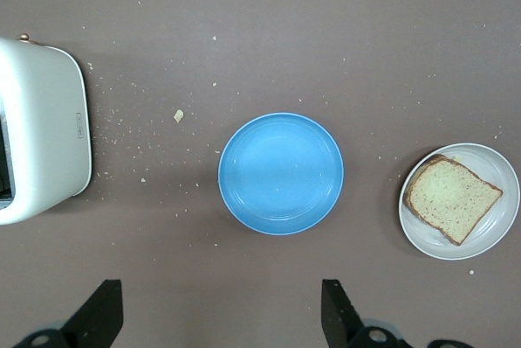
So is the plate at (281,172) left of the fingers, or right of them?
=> right
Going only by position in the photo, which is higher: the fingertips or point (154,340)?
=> the fingertips
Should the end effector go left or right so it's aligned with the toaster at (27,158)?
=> left
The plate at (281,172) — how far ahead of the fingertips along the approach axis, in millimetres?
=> ~389 millimetres
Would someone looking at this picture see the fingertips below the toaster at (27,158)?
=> yes
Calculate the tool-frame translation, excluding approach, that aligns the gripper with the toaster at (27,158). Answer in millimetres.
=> 240 millimetres to the left, then 42 millimetres up
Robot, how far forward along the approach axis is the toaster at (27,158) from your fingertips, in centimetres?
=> ~22.6 centimetres
